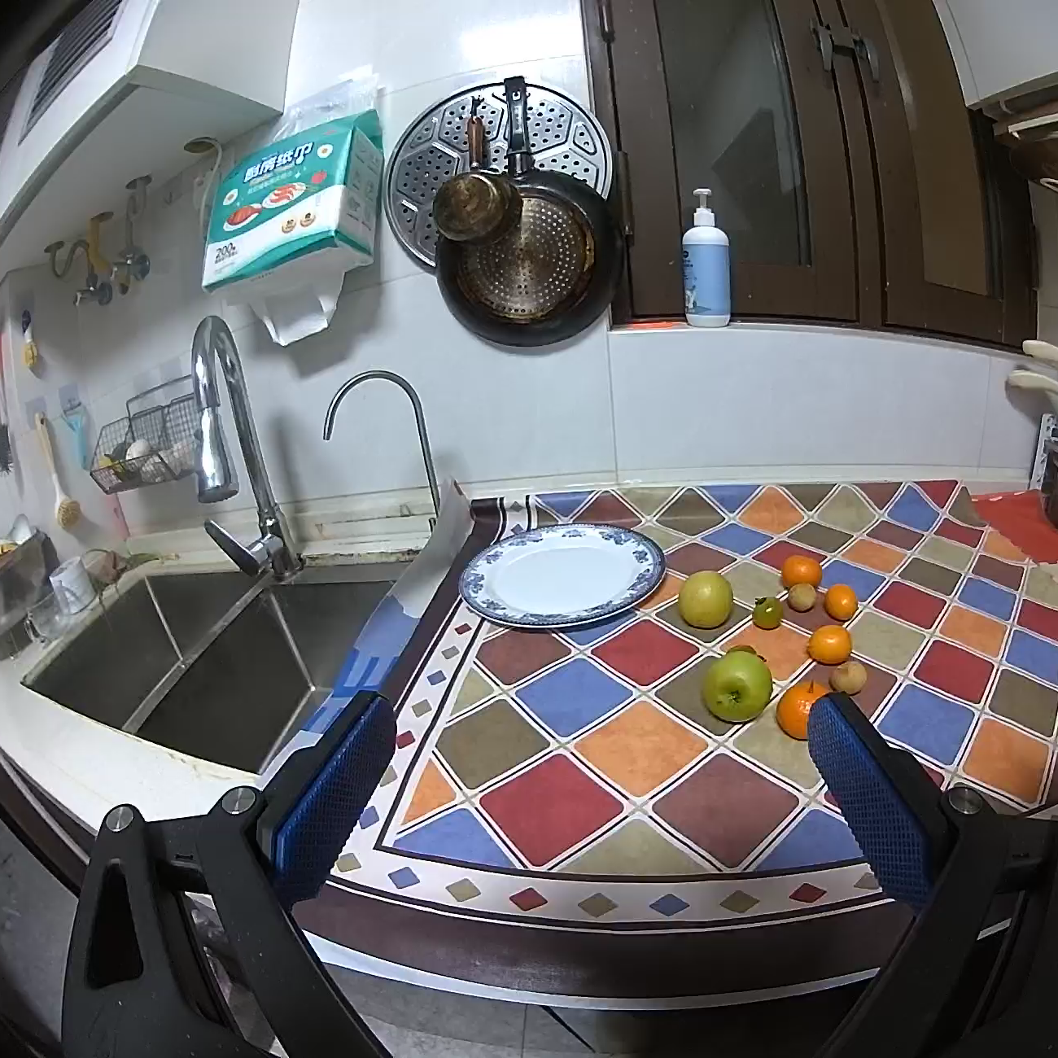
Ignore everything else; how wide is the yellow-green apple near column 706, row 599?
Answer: Something like 5.0 centimeters.
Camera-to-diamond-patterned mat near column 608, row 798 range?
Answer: About 28.7 centimeters from the camera.
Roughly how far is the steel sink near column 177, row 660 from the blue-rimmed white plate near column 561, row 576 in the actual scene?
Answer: Straight line: 51.6 centimeters.
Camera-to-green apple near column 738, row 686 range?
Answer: About 32.1 centimeters from the camera.
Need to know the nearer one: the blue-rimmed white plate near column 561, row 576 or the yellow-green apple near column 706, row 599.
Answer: the yellow-green apple
